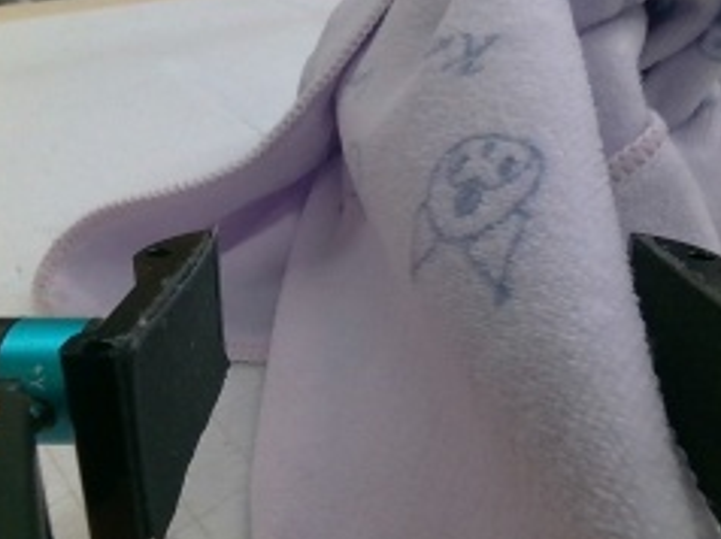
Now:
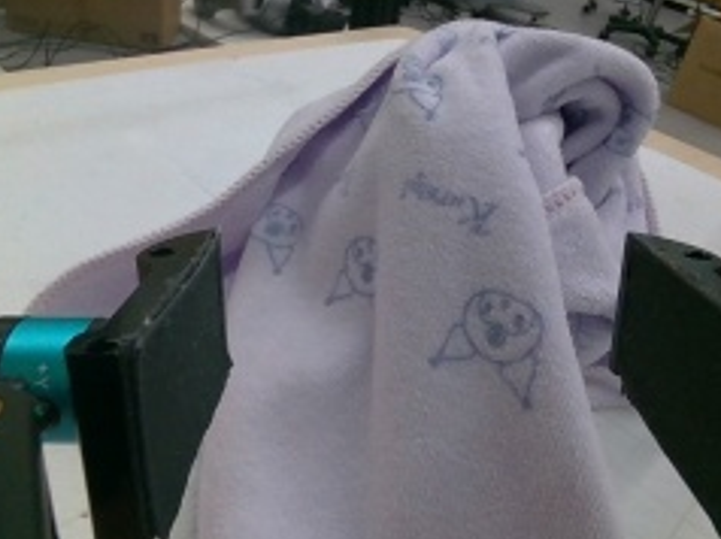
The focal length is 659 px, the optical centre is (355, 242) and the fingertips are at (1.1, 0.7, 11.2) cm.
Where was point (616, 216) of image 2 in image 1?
[709, 135]
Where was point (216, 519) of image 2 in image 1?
[271, 504]
